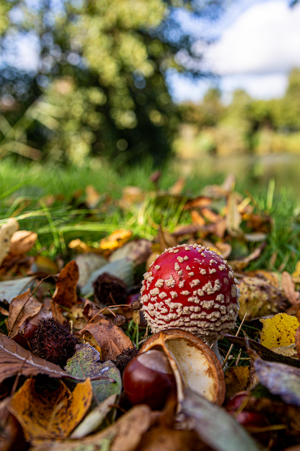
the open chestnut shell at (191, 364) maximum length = 5.0 centimeters
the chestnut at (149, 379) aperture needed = 2.7 centimeters
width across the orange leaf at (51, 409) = 3.9 centimeters
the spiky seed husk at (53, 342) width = 2.8 centimeters
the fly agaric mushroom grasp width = 5.1 centimeters
